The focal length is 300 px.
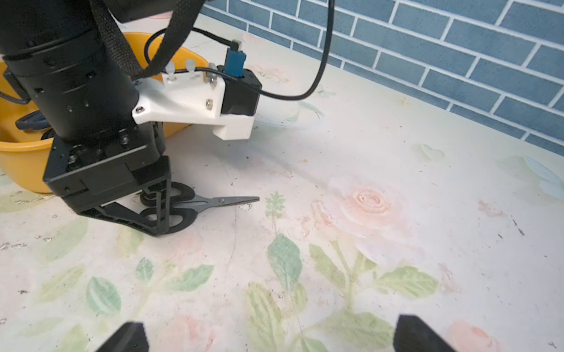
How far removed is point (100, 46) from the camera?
0.521 feet

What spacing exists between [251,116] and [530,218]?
1.217 ft

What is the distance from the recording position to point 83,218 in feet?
0.866

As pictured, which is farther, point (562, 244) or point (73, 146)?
point (562, 244)

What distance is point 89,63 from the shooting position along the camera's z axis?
15.6 cm

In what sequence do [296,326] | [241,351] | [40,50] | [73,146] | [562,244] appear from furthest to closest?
[562,244]
[296,326]
[241,351]
[73,146]
[40,50]

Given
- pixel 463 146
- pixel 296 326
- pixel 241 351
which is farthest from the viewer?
pixel 463 146

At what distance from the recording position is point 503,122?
54.8 centimetres

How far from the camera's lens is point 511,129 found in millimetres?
548

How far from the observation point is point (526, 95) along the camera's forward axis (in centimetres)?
51.3

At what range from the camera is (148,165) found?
0.670 ft

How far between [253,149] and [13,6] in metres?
0.270

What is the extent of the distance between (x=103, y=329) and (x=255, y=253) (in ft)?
0.422

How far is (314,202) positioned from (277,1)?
0.499m

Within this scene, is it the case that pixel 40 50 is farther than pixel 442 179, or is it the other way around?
pixel 442 179

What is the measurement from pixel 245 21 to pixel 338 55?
0.250 meters

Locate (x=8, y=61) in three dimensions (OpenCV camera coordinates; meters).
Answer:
(-0.142, -0.056, 0.142)

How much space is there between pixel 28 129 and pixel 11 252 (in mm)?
148

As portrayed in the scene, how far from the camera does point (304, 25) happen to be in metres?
0.638

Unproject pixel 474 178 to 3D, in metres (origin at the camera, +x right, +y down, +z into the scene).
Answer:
(0.259, 0.002, 0.422)

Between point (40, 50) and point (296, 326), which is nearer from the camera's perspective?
point (40, 50)

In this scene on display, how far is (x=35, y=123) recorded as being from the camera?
305 millimetres

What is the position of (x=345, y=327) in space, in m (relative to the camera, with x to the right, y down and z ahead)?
(0.050, 0.112, 0.246)
